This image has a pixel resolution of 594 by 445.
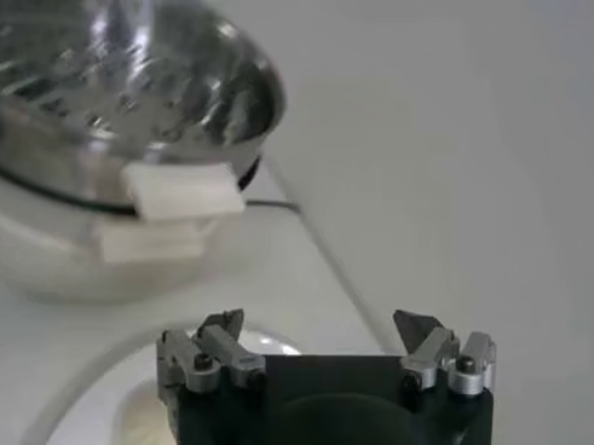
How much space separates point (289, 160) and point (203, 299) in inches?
11.85

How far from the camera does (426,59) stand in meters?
0.484

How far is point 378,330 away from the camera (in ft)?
1.642

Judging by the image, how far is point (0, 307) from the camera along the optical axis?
0.343 m

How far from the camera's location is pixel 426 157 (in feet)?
1.634

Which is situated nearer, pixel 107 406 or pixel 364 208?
pixel 107 406

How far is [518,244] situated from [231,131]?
0.322 m

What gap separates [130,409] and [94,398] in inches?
1.15

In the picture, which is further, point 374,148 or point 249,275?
point 374,148

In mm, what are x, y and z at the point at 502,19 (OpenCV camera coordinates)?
(211, -207, 407)

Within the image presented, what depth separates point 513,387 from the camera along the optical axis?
1.444 ft

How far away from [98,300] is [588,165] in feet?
1.552

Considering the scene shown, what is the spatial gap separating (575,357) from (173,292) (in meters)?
0.408

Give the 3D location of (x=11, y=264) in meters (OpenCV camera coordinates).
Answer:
(-0.263, 0.038, 0.369)

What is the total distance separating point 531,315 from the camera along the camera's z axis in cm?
41.5

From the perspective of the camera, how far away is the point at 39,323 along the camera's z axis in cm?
34.8

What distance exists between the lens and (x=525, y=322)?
16.54 inches

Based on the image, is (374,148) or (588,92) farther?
(374,148)

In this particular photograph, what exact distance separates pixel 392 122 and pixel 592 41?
0.229 metres

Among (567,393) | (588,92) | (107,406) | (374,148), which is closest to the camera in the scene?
(107,406)

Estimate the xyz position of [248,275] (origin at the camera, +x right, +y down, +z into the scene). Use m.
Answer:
(-0.057, 0.062, 0.470)

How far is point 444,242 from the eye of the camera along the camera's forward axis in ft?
1.606

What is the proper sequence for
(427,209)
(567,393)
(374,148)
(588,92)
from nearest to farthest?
(588,92) < (567,393) < (427,209) < (374,148)
